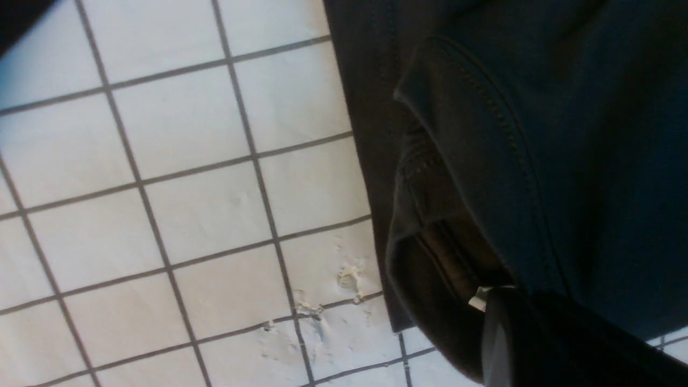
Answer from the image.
Question: How far does the camera sit from the spot at (37, 156)? Say it as you would aloud.
Answer: Nineteen centimetres.

Question: I want to know how far the spot at (217, 288) is from the camera. Say it as you would aloud.
Answer: Twenty-two centimetres.

Question: how far is the spot at (256, 285) from the spot at (397, 270) in real life
Say it as you would aloud.
Answer: Seven centimetres.

Question: Check if the spot at (256, 285) is closer to camera than the spot at (616, 104).
Answer: No.

Question: Quick one: depth of the spot at (382, 294)? Say it as you would aloud.
Answer: Twenty-three centimetres.

Question: distance from camera to the spot at (397, 270)? Say it as you would aloud.
Answer: Nineteen centimetres.

